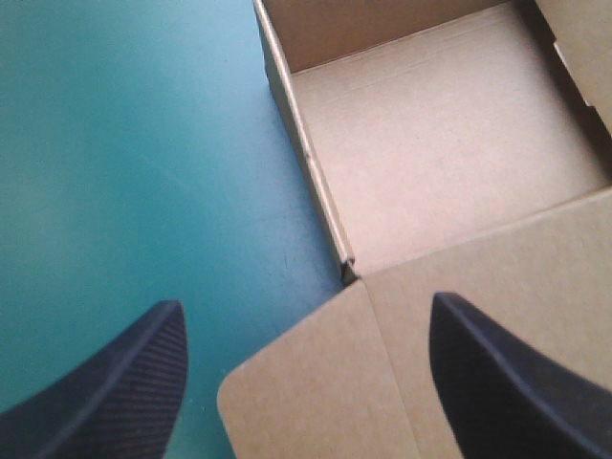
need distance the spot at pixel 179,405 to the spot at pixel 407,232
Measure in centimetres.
Looks like 26.6 cm.
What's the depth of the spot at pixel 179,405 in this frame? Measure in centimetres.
About 11.4 cm.
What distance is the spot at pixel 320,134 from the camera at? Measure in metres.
The spot at pixel 320,134 sits about 0.380 m away.
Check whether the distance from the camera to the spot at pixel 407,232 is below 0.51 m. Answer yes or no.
yes
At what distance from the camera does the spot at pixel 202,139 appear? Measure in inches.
I'd say 15.2 in.
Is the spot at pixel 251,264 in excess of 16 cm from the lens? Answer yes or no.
yes
